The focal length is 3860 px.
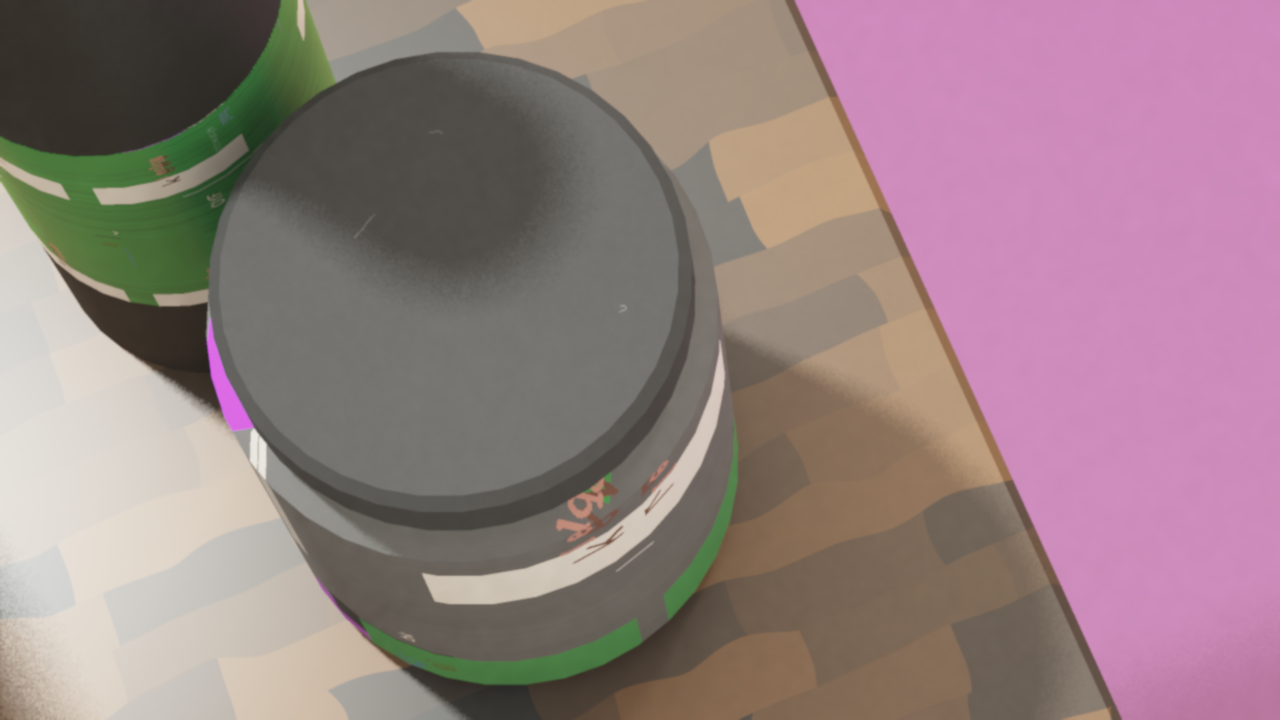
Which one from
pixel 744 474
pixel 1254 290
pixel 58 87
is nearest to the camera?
pixel 58 87

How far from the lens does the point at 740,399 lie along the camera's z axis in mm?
708

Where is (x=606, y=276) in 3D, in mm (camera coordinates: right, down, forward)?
(-5, -13, 597)

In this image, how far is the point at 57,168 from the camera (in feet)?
2.013

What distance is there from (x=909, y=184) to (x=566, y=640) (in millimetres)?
850

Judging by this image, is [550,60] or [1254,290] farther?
[1254,290]

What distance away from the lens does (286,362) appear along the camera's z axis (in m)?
0.596

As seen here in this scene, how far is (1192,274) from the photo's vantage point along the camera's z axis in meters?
1.480

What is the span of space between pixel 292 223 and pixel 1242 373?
2.985 ft

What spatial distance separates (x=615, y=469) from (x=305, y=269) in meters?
0.057

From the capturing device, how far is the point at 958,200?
4.904 ft

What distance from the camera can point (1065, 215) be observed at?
4.890 feet

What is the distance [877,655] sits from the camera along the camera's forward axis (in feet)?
2.272

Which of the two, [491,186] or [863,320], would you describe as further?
[863,320]

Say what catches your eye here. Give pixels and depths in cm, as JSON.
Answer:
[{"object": "jar", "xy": [478, 364], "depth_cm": 59.4}]

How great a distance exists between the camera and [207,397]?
715 millimetres

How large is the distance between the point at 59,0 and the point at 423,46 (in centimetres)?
17.2

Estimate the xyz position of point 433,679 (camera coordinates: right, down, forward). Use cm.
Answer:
(-3.7, 5.8, 69.6)
